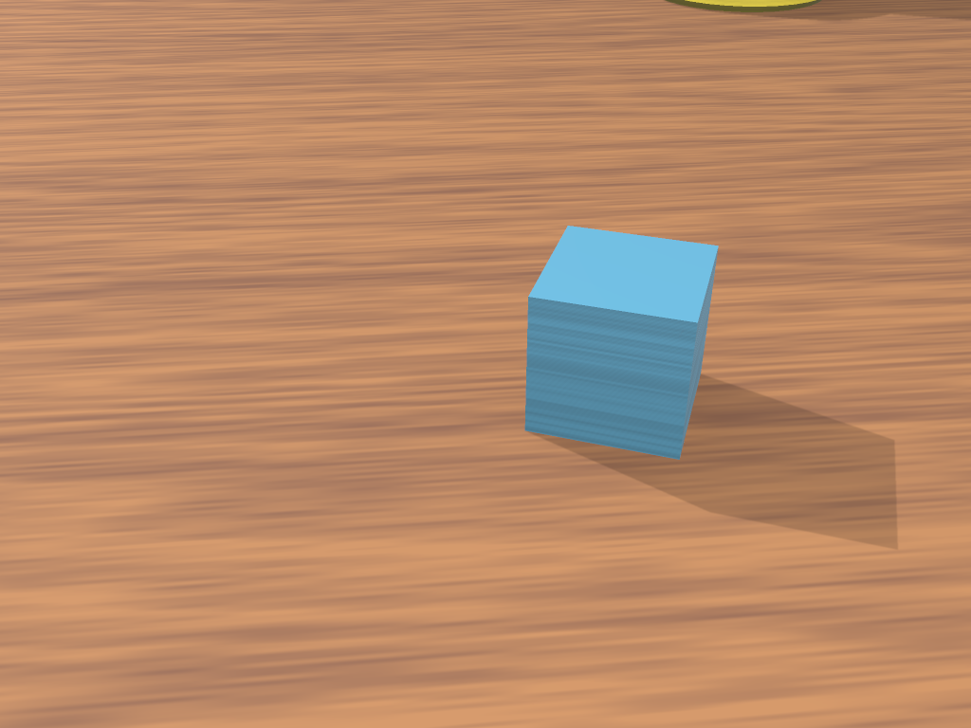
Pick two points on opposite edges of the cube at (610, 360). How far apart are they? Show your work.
Physical size ≈ 5.1 cm
Edge pixels: (599, 444), (628, 234)
Size in pixels = √((628 − 599)² + (444 − 234)²) = 212 px
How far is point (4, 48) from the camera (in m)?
0.495
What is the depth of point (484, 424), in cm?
24.4
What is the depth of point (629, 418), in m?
0.231
